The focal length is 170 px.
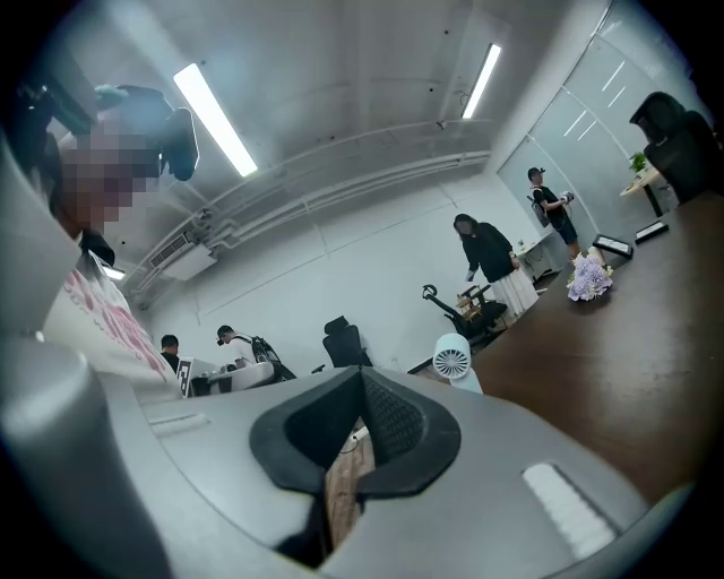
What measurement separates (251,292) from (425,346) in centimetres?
292.5

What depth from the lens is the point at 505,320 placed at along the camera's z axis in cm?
199.7

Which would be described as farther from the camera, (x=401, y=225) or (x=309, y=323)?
(x=401, y=225)

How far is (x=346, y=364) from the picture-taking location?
213.0 cm

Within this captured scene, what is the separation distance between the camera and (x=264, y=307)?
2.523 meters

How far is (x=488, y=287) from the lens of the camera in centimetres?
158.3

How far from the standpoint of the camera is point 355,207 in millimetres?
2902

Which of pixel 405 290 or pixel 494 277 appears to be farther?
pixel 405 290

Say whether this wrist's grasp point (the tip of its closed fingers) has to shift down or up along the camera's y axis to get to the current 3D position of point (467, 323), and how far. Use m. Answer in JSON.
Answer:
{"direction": "down", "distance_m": 0.383}

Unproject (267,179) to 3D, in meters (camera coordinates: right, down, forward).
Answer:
(-1.577, -1.769, 2.388)

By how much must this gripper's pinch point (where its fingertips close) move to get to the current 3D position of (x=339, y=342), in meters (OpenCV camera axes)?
(-0.290, 0.731, 2.148)

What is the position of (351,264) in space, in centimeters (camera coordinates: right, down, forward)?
(-16.5, -32.6, 266.7)

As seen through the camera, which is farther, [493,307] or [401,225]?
[401,225]

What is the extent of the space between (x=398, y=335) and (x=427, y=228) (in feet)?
6.087

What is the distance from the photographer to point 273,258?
2698mm

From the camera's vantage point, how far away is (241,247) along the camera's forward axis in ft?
9.056

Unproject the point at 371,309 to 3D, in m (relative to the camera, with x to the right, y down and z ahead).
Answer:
(0.147, 0.366, 2.519)

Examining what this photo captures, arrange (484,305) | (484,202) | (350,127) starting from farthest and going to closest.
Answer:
(484,202) > (350,127) > (484,305)

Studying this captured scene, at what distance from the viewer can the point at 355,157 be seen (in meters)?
2.896

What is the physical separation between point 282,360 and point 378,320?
158.8cm

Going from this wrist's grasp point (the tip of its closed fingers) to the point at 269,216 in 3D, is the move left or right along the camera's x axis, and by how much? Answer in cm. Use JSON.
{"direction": "left", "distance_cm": 130.8}

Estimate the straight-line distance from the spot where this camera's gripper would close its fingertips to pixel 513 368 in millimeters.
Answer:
458

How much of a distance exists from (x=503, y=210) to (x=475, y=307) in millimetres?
2396

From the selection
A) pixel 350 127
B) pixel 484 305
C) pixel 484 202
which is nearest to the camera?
pixel 484 305

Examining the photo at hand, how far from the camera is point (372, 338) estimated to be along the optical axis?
243.4cm

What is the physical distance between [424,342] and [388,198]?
256.2 centimetres

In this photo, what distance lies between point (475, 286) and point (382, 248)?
1556 mm
